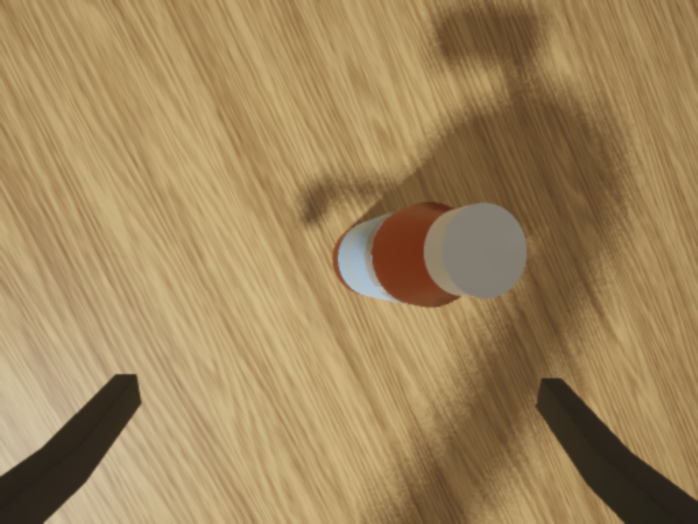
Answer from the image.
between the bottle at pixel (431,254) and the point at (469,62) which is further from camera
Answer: point at (469,62)
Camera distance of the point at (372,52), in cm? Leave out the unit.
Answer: 25.5
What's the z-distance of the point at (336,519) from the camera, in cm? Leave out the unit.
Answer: 24.4
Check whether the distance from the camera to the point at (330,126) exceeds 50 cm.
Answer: no
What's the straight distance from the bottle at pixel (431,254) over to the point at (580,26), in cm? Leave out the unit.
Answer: 26.3
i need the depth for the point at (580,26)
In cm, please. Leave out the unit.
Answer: 29.5
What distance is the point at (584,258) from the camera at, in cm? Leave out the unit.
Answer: 29.3
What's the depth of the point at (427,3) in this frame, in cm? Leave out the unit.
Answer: 26.5
